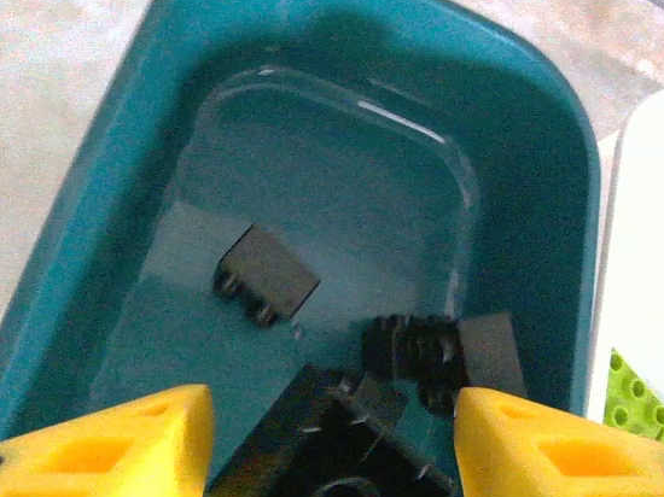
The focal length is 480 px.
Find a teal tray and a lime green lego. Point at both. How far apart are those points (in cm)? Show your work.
Teal tray: at (302, 94), depth: about 21.4 cm
Lime green lego: at (634, 409), depth: about 20.7 cm
Offset in the image plane: about 20.3 cm
Depth offset = 21.4 - 20.7 = 0.7 cm
Straight-line distance = sqrt(offset in the image plane^2 + depth offset^2) = sqrt(20.3^2 + 0.7^2) = 20.3 cm
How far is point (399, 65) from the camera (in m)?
0.198
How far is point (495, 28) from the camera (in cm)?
17.5
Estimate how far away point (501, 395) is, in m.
0.086
